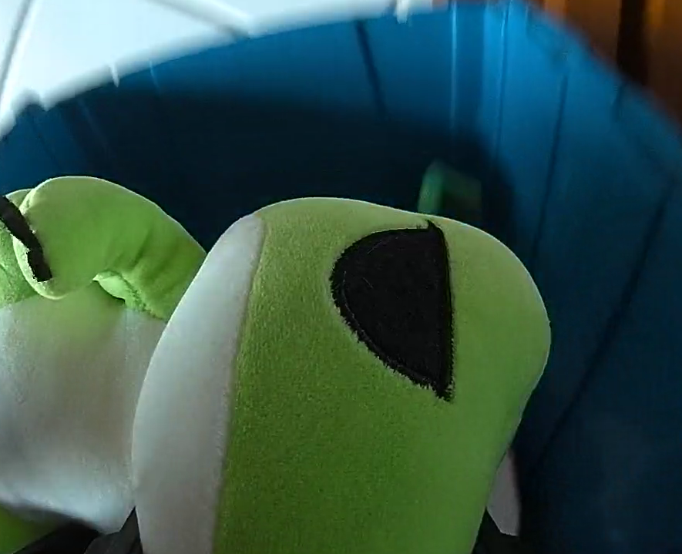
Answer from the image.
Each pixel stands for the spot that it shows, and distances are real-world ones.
what is distance between the spot at (440, 512) and the spot at (408, 284)
Answer in a sentence.

The distance of the spot at (440, 512) from the spot at (408, 284) is about 4.4 cm.

How far away does the spot at (649, 62) sit from the point where this was shot? Answer in a sentence.

The depth at the spot at (649, 62) is 48.9 cm.

Measure the spot at (261, 31) to the spot at (311, 270), straight line. Answer in a sentence.

The estimated distance from the spot at (311, 270) to the spot at (261, 31) is 31.8 cm.

How far from the camera would you say the spot at (359, 468) is? Answer in a sentence.

The picture puts the spot at (359, 468) at a depth of 7.7 cm.

